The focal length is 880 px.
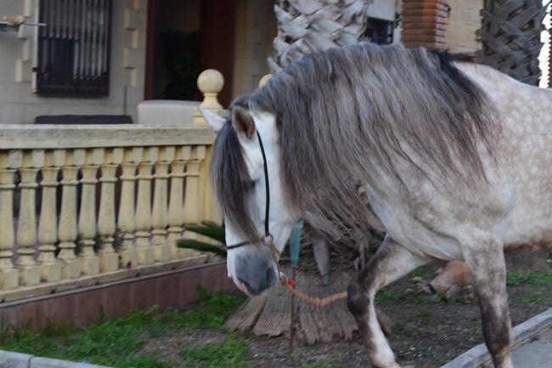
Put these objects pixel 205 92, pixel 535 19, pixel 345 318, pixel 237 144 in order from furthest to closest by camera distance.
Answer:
pixel 535 19 → pixel 205 92 → pixel 345 318 → pixel 237 144

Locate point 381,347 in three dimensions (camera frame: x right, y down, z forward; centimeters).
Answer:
(54, 83, 445)

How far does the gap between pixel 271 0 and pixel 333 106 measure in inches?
312

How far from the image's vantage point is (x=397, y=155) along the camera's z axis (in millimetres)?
4098

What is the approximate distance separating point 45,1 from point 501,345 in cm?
629

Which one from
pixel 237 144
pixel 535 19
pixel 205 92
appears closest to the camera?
pixel 237 144

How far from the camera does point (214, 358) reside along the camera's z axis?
4941 millimetres

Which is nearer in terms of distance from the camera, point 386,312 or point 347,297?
point 347,297

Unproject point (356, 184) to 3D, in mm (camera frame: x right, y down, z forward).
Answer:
(403, 4, 4398)

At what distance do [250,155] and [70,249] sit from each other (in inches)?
84.2

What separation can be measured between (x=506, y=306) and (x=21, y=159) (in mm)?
2930

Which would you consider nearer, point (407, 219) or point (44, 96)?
point (407, 219)

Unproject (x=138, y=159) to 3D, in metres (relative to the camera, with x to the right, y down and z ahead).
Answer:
(-0.95, -0.17, 6.06)

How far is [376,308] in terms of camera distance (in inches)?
220

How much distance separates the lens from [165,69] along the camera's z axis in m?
11.9

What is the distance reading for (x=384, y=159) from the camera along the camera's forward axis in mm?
4102

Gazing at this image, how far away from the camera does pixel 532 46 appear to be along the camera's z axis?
8195 millimetres

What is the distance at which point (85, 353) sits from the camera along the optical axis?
4.95 m

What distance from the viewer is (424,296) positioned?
6.65 metres

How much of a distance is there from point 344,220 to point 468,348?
1.60 meters

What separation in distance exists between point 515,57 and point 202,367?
189 inches

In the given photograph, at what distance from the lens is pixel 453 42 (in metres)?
15.9

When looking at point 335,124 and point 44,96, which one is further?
point 44,96
